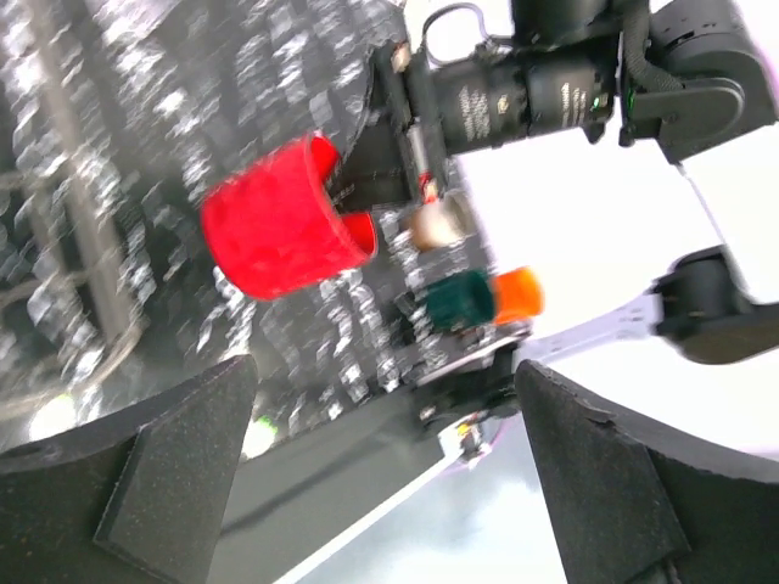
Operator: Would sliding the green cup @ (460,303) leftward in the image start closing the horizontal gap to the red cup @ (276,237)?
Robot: yes
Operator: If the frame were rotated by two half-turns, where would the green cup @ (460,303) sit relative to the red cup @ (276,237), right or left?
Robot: right
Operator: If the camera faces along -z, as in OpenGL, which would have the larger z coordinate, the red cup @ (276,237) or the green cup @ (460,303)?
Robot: the red cup
